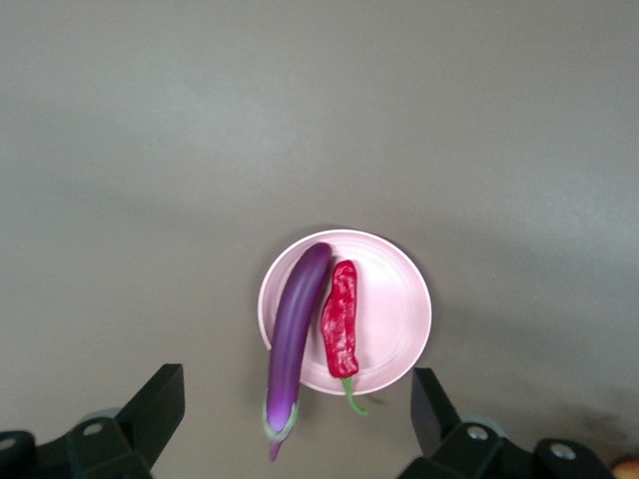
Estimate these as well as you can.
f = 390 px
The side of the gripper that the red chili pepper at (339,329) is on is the right.
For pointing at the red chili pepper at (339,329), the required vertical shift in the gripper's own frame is down.
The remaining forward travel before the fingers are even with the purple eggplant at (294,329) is 25 cm.
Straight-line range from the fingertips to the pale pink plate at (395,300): 31 cm.
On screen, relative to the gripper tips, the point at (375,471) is lower.
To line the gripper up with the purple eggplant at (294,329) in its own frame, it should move 2 cm to the left and 5 cm down.
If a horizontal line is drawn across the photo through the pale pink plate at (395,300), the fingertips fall below it.
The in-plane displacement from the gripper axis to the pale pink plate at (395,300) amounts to 10 cm to the right and 3 cm down.
